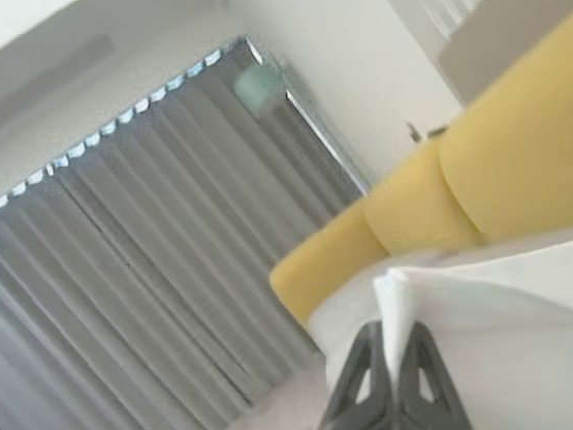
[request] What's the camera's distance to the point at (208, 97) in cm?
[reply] It's about 375 centimeters away.
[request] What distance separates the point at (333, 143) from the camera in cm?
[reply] Roughly 355 centimeters.
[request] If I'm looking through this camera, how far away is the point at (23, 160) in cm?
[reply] About 364 centimeters.
